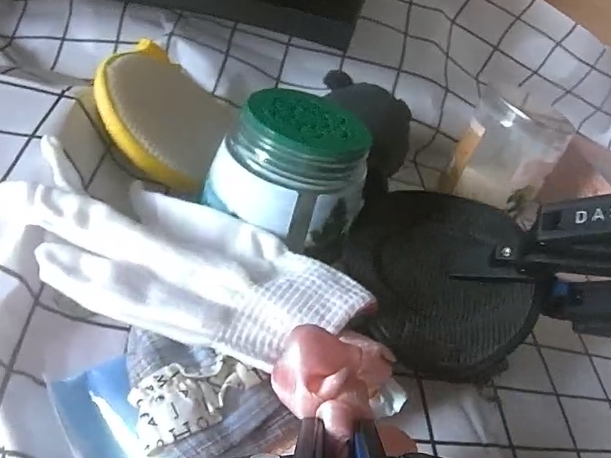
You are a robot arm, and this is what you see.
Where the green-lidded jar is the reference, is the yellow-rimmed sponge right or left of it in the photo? left
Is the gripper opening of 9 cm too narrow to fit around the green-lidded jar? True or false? false
